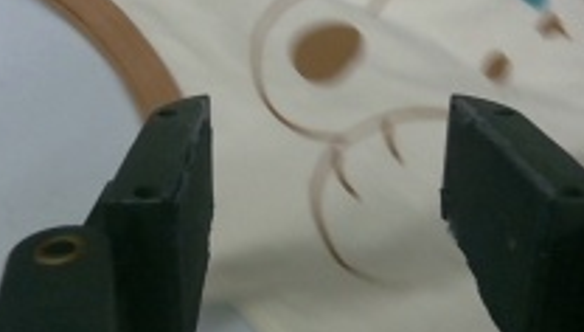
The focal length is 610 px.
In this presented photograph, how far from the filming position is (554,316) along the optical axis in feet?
0.241

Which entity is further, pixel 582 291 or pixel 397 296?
pixel 397 296

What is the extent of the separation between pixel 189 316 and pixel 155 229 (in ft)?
0.044

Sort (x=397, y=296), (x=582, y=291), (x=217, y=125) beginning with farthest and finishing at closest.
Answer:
(x=217, y=125), (x=397, y=296), (x=582, y=291)

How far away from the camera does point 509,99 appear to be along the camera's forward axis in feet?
0.625

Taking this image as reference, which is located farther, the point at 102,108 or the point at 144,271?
the point at 102,108

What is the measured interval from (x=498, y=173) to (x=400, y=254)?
9.8 cm

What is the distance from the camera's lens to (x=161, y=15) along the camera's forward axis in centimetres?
20.9

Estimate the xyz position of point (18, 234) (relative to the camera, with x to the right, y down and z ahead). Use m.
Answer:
(-0.083, 0.021, 0.186)

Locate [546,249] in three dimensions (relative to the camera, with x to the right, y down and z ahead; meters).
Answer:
(0.029, 0.009, 0.071)

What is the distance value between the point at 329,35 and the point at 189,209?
134 mm

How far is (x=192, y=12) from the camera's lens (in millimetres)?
209

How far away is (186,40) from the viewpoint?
205 mm

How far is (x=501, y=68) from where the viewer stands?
0.195m

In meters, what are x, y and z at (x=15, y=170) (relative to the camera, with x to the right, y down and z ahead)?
(-0.088, 0.001, 0.193)

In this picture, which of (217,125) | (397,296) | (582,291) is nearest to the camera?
(582,291)

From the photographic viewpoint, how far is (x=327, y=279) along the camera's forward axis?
176 millimetres

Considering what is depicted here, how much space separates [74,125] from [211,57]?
0.050 meters

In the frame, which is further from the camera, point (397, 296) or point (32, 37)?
point (32, 37)

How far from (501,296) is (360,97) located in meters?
0.120

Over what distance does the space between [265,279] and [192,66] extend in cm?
7.4

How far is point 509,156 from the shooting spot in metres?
0.080

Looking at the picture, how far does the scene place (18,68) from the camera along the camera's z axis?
205 mm
